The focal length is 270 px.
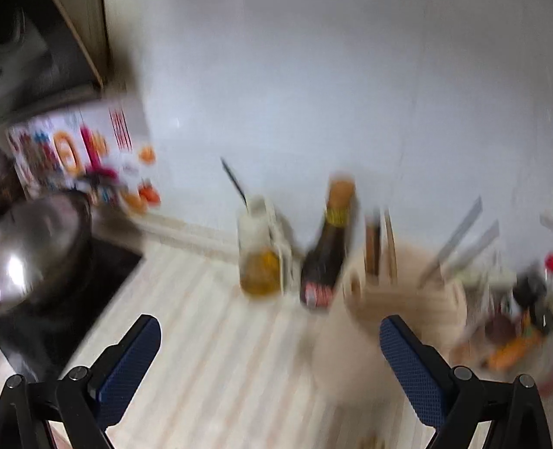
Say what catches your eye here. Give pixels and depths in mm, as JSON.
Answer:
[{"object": "dark sauce bottle", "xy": [327, 257], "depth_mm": 353}, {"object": "round beige utensil holder", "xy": [358, 361], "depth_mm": 220}, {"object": "oil jar", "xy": [260, 257], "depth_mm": 385}]

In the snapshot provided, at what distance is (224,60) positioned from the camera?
28.0 cm

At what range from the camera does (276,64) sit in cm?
26.9

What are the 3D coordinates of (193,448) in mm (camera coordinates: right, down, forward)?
(-109, 299, 248)

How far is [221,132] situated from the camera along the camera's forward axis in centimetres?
35.3

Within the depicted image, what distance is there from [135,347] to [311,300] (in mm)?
351

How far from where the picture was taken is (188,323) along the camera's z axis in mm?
401

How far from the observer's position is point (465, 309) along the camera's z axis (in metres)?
0.209

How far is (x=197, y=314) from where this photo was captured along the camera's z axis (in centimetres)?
41.5

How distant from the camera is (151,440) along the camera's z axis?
24.7 centimetres

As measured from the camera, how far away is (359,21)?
0.209 metres

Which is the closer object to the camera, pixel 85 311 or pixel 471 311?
pixel 471 311

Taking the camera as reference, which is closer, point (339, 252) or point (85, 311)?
point (339, 252)

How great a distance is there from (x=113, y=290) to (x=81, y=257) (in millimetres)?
98

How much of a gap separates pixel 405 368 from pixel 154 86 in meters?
0.424

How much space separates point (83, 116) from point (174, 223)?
0.308 m

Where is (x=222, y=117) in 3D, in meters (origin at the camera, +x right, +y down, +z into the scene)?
(-0.071, -0.146, 0.336)

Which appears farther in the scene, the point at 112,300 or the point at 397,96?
the point at 112,300
